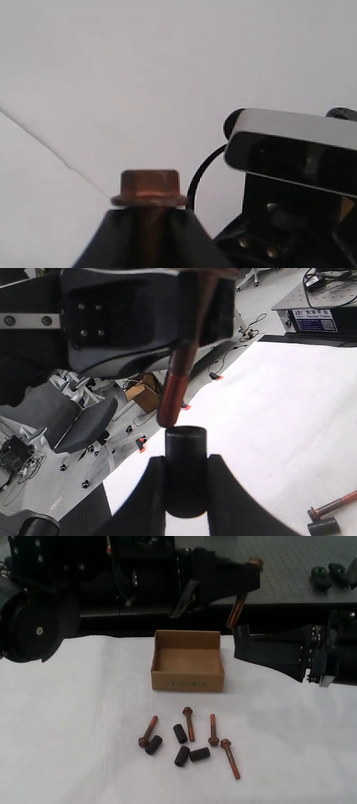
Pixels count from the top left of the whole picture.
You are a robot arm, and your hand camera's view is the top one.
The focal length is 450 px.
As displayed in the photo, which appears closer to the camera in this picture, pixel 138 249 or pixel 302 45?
pixel 138 249

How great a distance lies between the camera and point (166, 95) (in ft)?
2.131

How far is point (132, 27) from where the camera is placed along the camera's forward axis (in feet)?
2.038

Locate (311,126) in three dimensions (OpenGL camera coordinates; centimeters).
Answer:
(5.1, 0.3, -17.9)

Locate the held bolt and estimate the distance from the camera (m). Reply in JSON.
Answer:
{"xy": [146, 186], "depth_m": 0.112}

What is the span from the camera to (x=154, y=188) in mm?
112

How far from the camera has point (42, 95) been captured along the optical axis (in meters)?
0.683

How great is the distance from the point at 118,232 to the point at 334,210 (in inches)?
4.64

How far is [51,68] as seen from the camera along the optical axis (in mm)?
664

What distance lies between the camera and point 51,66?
0.663 metres

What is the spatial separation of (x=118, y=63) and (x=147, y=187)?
55.0 cm

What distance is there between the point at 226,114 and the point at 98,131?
0.648 ft

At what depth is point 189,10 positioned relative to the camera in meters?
0.601

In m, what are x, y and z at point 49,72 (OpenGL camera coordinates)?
(-0.195, 0.092, -0.667)

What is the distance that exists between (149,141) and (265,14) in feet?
0.795

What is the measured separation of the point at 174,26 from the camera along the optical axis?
61.2 centimetres

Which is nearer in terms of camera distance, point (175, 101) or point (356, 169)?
point (356, 169)
